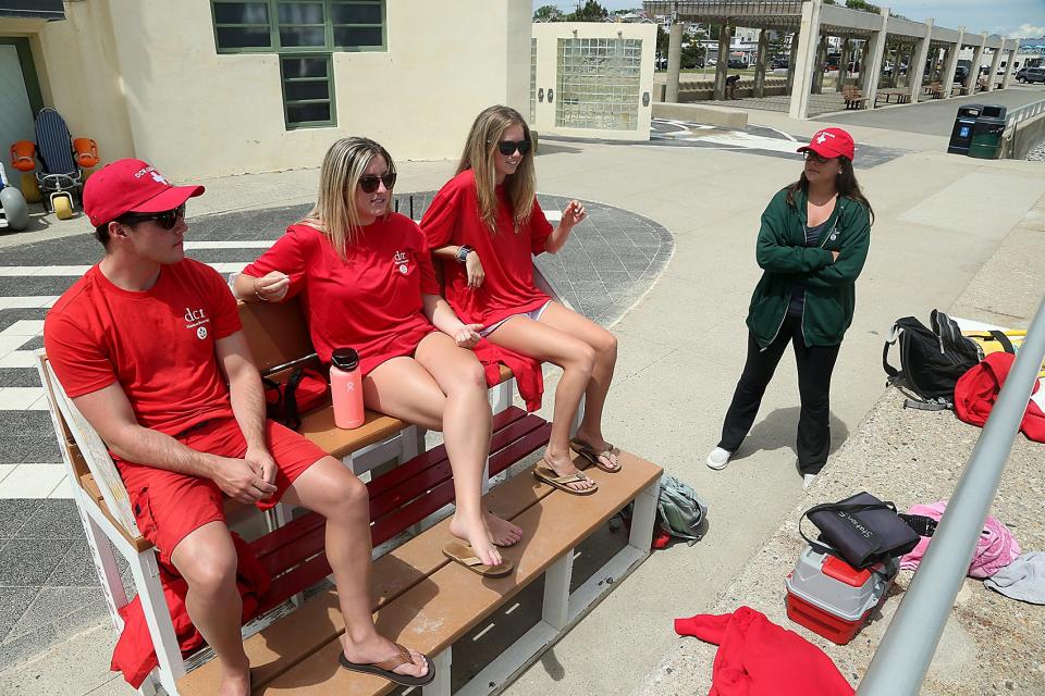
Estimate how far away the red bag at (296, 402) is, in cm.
300.8
